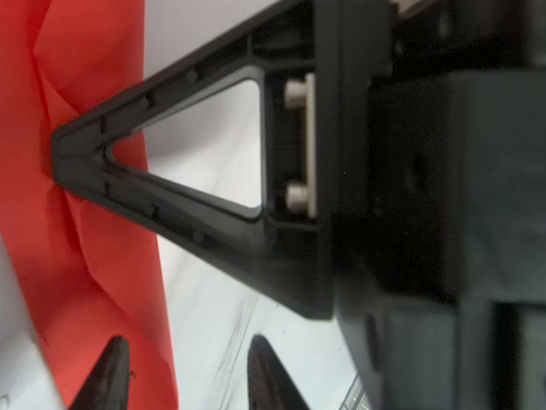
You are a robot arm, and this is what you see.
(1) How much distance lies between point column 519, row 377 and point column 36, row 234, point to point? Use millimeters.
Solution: 106 millimeters
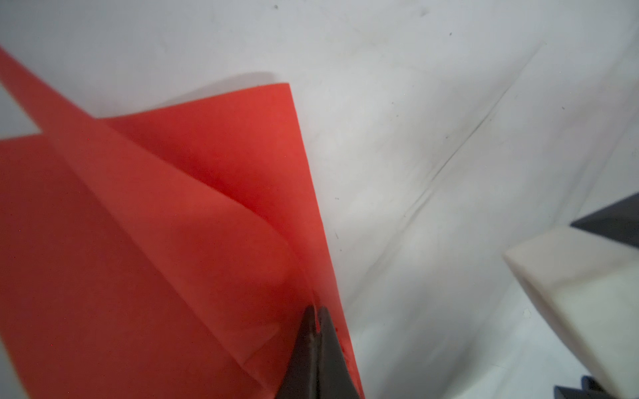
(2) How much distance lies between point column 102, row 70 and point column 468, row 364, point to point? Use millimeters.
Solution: 220 millimeters
